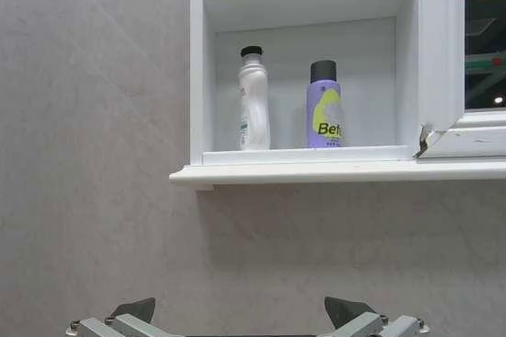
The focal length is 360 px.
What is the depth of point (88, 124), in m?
0.613
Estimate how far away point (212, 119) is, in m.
0.531
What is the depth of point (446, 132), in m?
0.403
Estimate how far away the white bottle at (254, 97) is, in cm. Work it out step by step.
Real span ≈ 3.6 cm
Opposite edges: (241, 98), (268, 97)
Span in pixels = √((268 − 241)² + (98 − 97)²) = 27 px
Distance from the camera = focal length × real span ÷ span in pixels = 360 × 3.6 ÷ 27 = 48.0 cm
